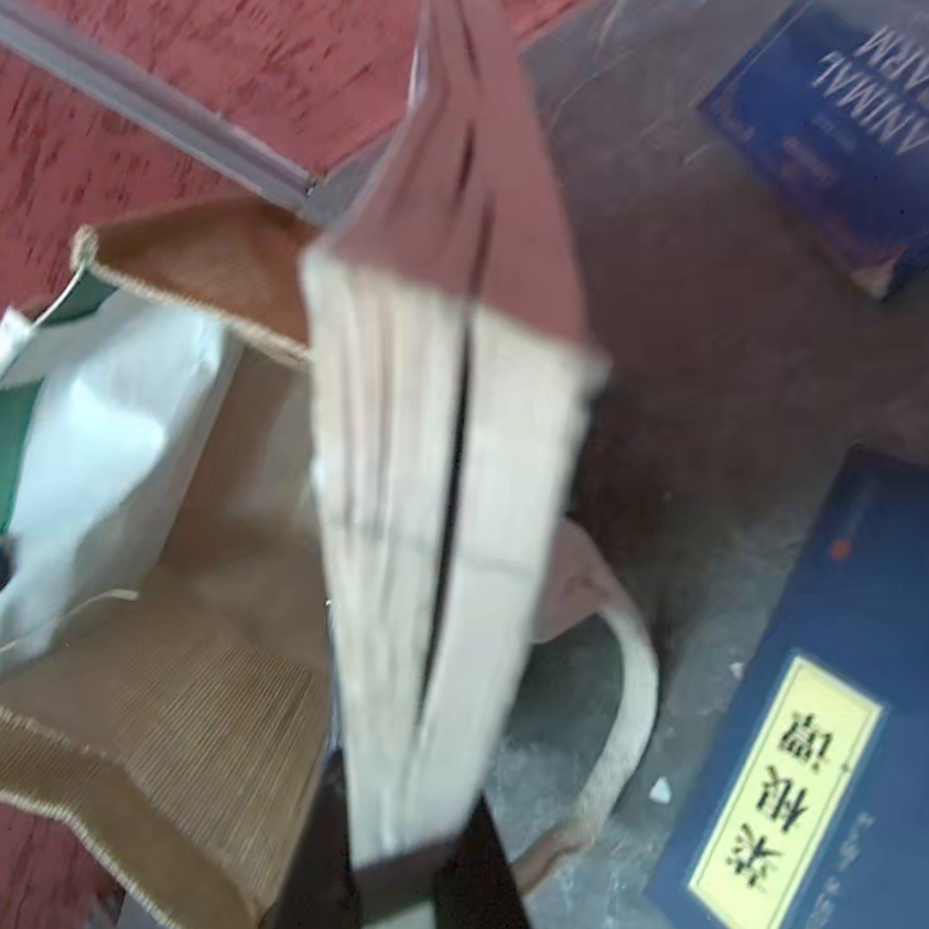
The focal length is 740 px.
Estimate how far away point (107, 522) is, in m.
0.331
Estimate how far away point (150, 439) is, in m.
0.330
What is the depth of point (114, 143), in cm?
80.4
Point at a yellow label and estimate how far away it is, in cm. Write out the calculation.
Location: (786, 791)
Endpoints: (726, 925), (840, 678)
Apparent size = sqrt((840 - 726)^2 + (925 - 678)^2) = 272 px
Actual size: about 9.5 cm
Distance from the camera = focal length * actual size / apparent size = 740 * 9.5 / 272 = 25.8 cm
